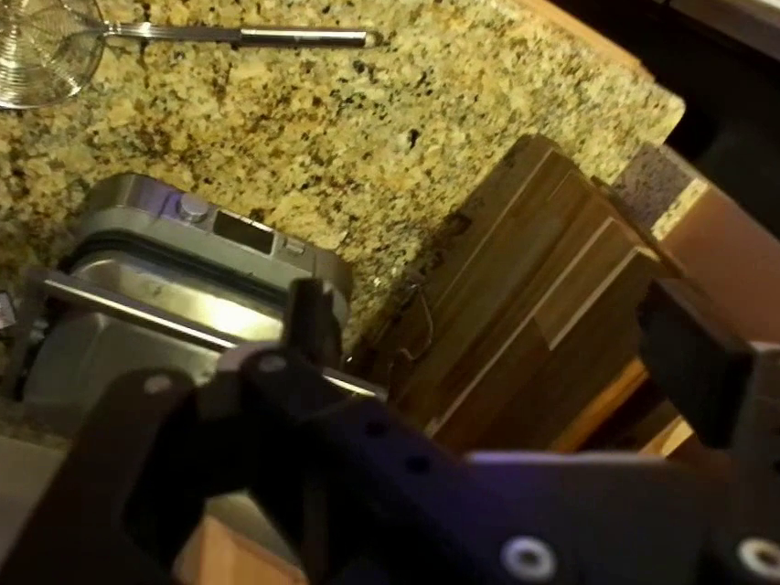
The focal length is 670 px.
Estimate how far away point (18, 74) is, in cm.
63.5
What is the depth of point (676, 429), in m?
0.535
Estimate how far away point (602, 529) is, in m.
0.084
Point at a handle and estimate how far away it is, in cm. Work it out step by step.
Pixel: (280, 37)
Edge pixels: (105, 32), (381, 39)
Span in the image = √((381 − 105)² + (39 − 32)²) = 276 px
True span ≈ 26.0 cm
Depth = focal length × true span / span in the image = 670 × 26.0 / 276 = 63.1 cm
